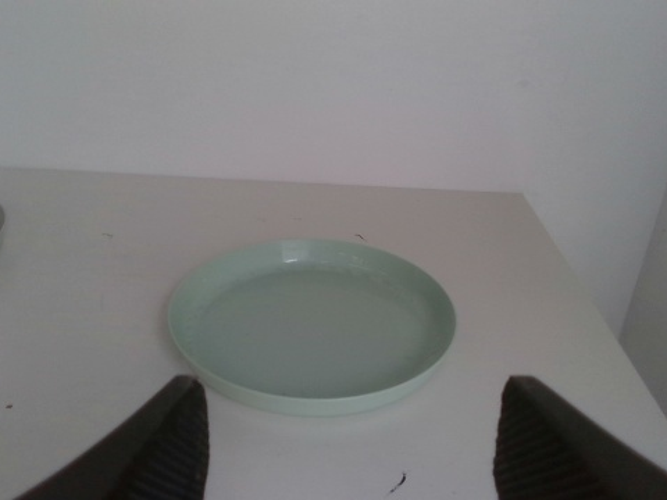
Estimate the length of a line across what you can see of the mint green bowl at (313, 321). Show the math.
Actual size ≈ 18.0 cm
Edges: (170, 328), (453, 328)
Size in pixels = 453 - 170 = 283 px
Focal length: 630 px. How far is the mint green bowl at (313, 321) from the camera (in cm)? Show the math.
Depth = focal length · actual size / size in pixels = 630 · 18.0 / 283 = 40.1 cm
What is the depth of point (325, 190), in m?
0.638
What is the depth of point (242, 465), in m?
0.317
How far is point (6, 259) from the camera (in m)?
0.486
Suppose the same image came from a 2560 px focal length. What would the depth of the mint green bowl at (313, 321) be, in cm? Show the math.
Depth = focal length · actual size / size in pixels = 2560 · 18.0 / 283 = 162.8 cm
